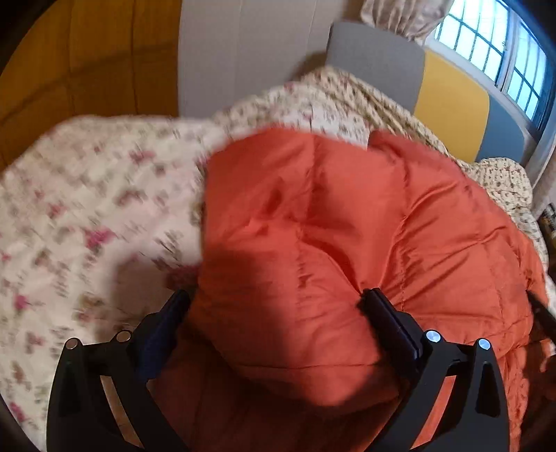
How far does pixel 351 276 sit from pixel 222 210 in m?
0.075

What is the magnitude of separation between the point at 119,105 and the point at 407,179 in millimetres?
1255

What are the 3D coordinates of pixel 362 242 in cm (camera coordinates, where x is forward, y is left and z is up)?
(10.1, -4.2, -0.5)

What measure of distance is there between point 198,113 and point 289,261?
5.036 ft

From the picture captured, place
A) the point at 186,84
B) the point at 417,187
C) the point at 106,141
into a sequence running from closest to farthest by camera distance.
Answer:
the point at 417,187, the point at 106,141, the point at 186,84

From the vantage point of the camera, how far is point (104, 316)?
0.092 meters

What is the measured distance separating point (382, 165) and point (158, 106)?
1437 mm

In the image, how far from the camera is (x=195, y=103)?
1.194 metres

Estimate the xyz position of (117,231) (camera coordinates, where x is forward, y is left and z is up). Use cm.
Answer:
(13.3, 12.7, 0.1)

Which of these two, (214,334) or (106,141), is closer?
(214,334)

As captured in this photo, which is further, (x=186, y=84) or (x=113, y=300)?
(x=186, y=84)

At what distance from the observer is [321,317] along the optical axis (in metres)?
0.081

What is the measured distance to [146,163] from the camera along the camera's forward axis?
19.0 centimetres

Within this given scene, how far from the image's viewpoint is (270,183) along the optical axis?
0.357 ft

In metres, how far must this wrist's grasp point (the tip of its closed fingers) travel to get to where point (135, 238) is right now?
0.109

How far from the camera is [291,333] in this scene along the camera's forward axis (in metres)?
0.076

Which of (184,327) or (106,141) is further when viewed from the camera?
(106,141)

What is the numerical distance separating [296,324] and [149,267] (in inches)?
4.01

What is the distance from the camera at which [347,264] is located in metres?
0.098

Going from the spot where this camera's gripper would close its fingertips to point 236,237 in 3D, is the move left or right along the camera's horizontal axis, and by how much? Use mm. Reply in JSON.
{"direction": "left", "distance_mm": 20}

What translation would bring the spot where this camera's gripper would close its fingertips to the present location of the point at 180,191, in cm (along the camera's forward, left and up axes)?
(3.7, 8.3, 7.0)

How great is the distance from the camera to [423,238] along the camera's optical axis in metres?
0.108

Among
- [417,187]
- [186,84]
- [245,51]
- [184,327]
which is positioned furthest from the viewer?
[186,84]

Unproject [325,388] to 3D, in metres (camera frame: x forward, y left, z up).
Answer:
(0.065, -0.018, -0.060)

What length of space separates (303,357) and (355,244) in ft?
0.191

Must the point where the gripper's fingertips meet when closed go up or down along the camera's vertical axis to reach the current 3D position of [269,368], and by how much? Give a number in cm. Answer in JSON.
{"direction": "down", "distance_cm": 1.9}

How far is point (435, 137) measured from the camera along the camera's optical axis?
1.914 ft
